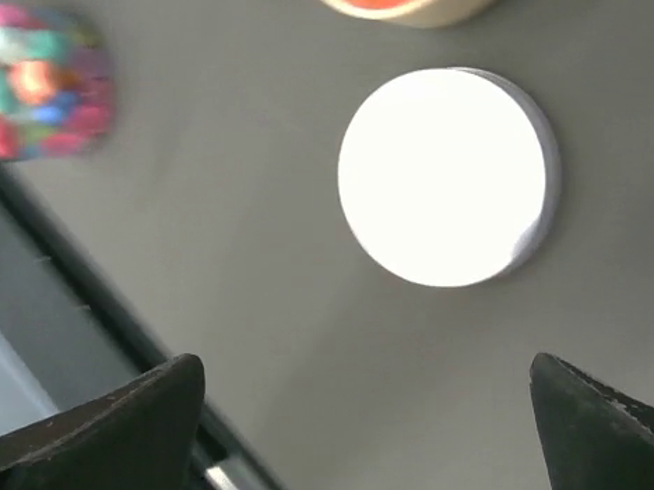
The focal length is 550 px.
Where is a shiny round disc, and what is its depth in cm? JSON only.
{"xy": [450, 175], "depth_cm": 20.8}
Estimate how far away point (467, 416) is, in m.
0.247
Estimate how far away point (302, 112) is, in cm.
24.9
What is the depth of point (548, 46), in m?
0.189
